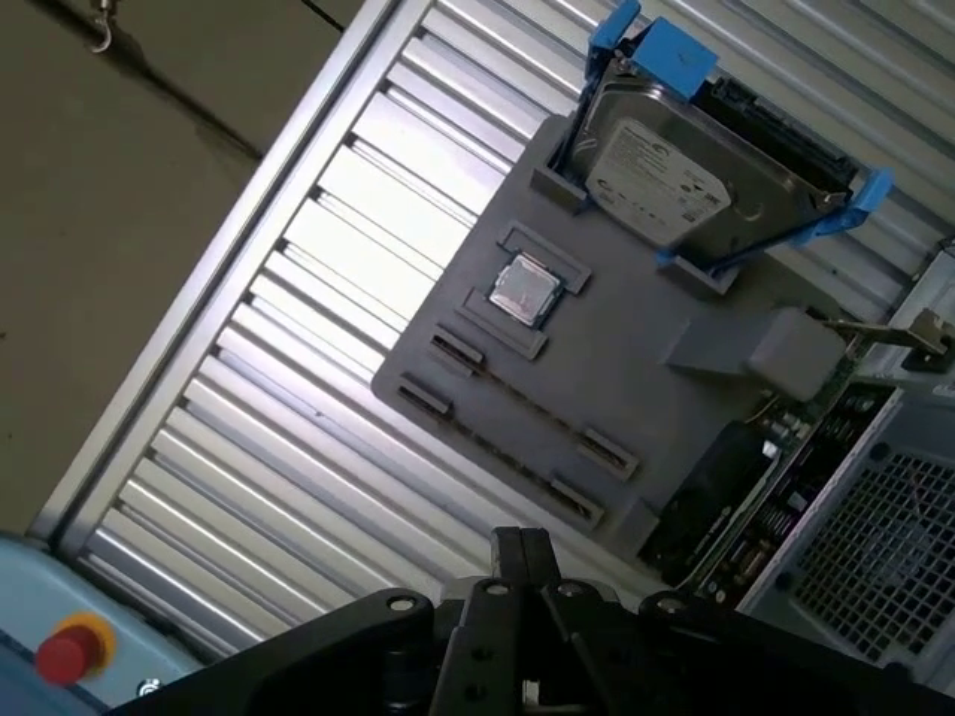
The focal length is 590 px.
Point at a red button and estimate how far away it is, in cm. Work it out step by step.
Location: (70, 652)
Endpoints: (53, 634), (83, 674)
Size in the image = sqrt((83 - 53)^2 + (674 - 634)^2) = 50 px
Real size ≈ 2.8 cm
Depth = focal length * real size / size in the image = 590 * 2.8 / 50 = 33.0 cm
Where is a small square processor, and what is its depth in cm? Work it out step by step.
Location: (525, 291)
Endpoints: (500, 272), (549, 306)
Size in the image = sqrt((549 - 500)^2 + (306 - 272)^2) = 60 px
Real size ≈ 3.5 cm
Depth = focal length * real size / size in the image = 590 * 3.5 / 60 = 34.4 cm
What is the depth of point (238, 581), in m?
0.38
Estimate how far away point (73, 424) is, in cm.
109.9
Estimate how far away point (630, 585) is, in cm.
37.2
